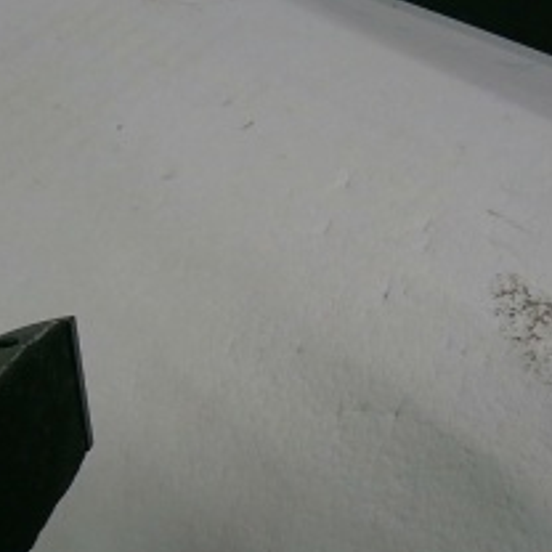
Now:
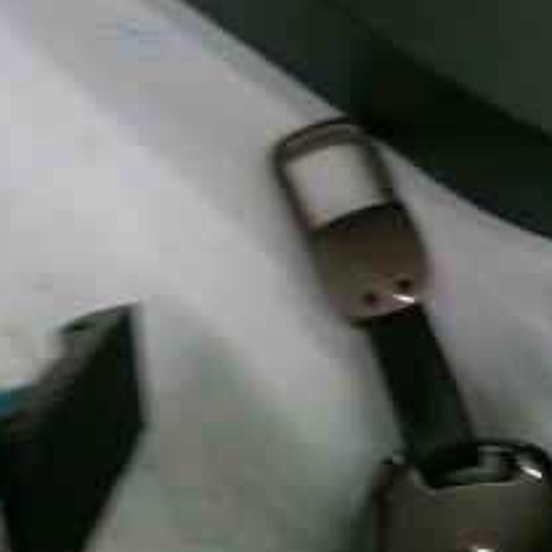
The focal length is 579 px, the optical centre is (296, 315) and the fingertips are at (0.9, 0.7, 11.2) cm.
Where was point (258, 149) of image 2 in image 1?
out of view
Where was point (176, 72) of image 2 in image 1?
[549, 83]
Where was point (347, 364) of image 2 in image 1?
out of view
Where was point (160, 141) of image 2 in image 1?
out of view
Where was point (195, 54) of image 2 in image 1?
out of view
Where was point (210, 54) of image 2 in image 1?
out of view
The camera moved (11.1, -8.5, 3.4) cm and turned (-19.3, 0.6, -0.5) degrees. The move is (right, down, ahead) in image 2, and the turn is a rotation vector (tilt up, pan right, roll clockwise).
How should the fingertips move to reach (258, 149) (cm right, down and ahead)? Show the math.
Same point in image 1: out of view, so can't triangulate
Estimated depth: about 12.0 cm
Right of the camera = (x - centre x) * depth / focal length = (258 - 296) * 12.0 / 579 = -0.8 cm
Down from the camera = (y - centre y) * depth / focal length = (149 - 315) * 12.0 / 579 = -3.4 cm
Offset = (right, down, depth) - fingertips = (-0.8, -3.4, 12.0) - (0.9, 0.7, 11.2) = (-1.7, -4.1, 0.8) cm
Is that point where the fingertips would close? no
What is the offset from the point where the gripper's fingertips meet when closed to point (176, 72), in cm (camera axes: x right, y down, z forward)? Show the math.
Same point in image 1: (549, 83)
Lens distortion: small
Without the rotation = (549, 83) rotated by (19.3, -0.6, 0.5) degrees = (603, -185)
Parallax in x = 603 - 176 = 427 px
Pixels from centre = 603 - 296 = 307 px
Depth = (focal length * move right - pixels from centre * move ahead) / parallax = (579 * 11.1 - 307 * 3.4) / 427 = (6426.9 - 1043.8) / 427 = 5383.1 / 427 = 12.6 cm
Right of the camera = (x - centre x) * depth / focal length = (176 - 296) * 12.6 / 579 = -2.6 cm
Down from the camera = (y - centre y) * depth / focal length = (72 - 315) * 12.6 / 579 = -5.3 cm
Offset = (right, down, depth) - fingertips = (-2.6, -5.3, 12.6) - (0.9, 0.7, 11.2) = (-3.5, -6.0, 1.4) cm
Is that point where the fingertips would close? no
